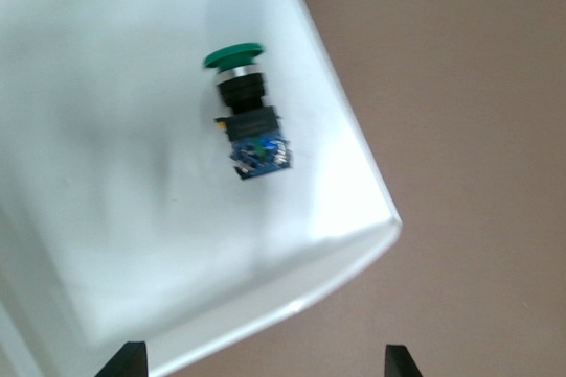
How much do the fingers need to go left or right to get in line with the green cap (centimeters)? Roughly is fine. Tell me briefly.
2 centimeters to the left, approximately.
Teleop check: in the wrist view, should I jog up or down to line up with the green cap, and how far (centimeters)? Roughly is fine. Tell me briefly.
You need 14 centimeters up.
how much further does the gripper need to advance to be level with the green cap
Answer in centimeters. Roughly is fine. Tell me briefly.
I'd say 10 centimeters.
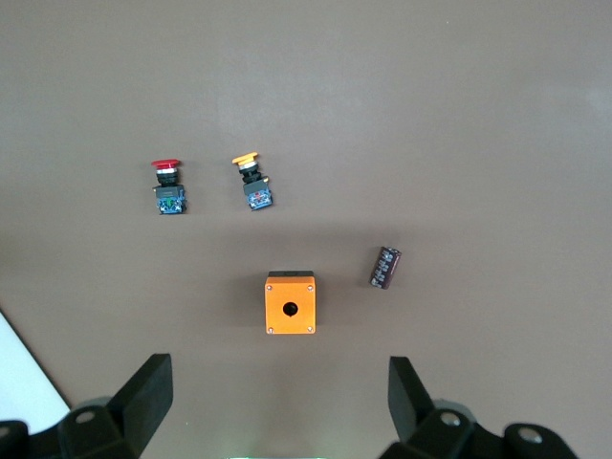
how much further does the gripper need to advance to be level with the orange box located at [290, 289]
Answer in centimeters. Roughly is fine. Tell me briefly.
I'd say 36 centimeters.
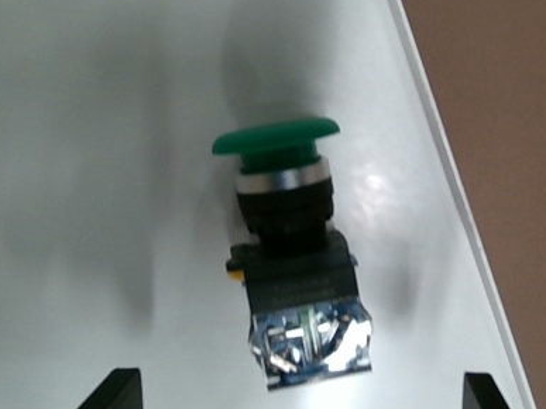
how much further does the gripper need to advance to be level with the green cap
Answer in centimeters. Roughly is fine. Tell me briefly.
I'd say 1 centimeter.
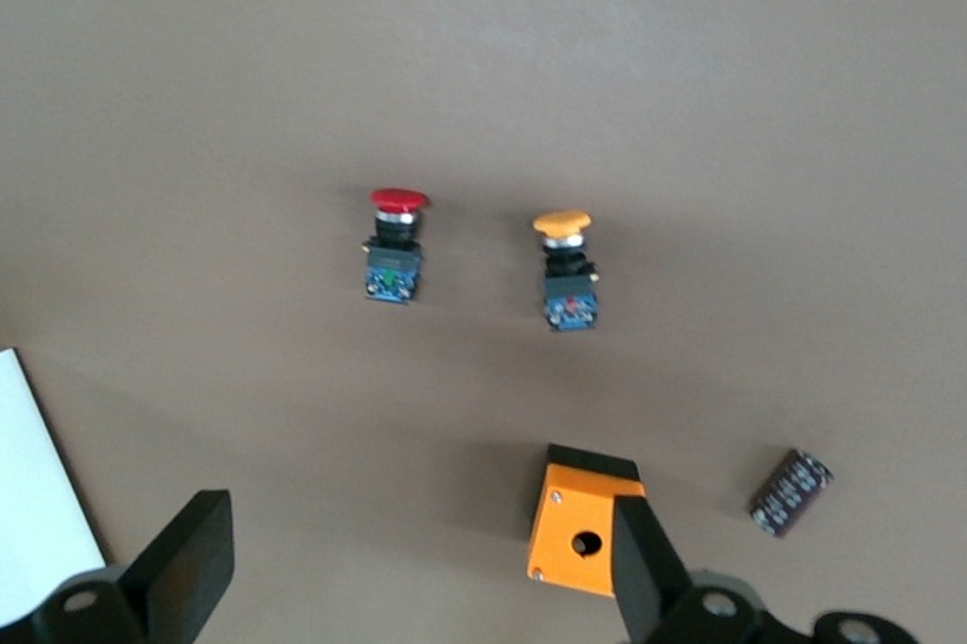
how much further does the gripper need to advance to be level with the red button located at [397, 201]
Answer in centimeters. Roughly is fine. Tell me briefly.
I'd say 29 centimeters.
